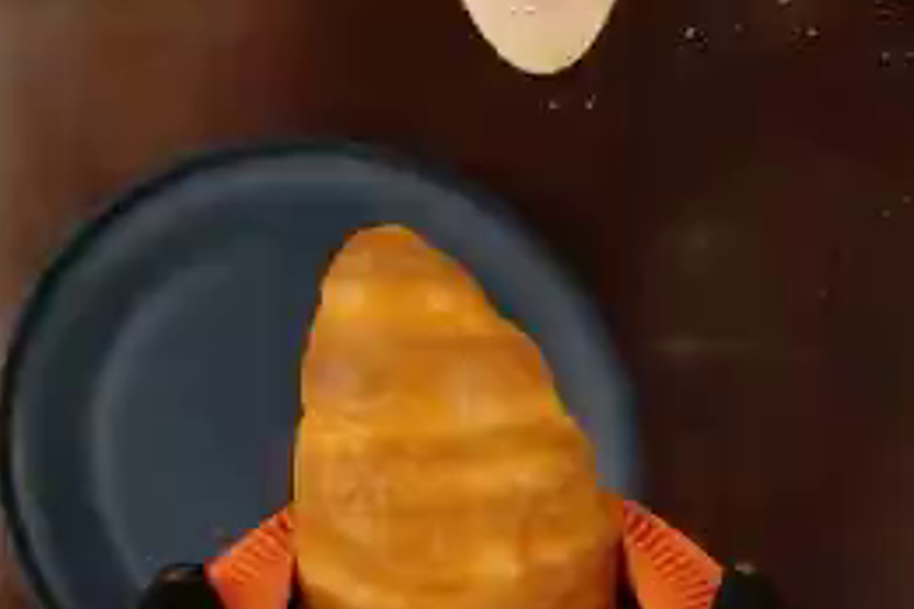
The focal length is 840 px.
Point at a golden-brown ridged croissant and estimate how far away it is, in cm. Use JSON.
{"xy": [453, 519], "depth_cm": 15.4}
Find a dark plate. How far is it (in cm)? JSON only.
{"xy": [152, 404], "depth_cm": 33.9}
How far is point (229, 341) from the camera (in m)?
0.333
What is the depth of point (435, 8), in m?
0.306
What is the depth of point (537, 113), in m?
0.308
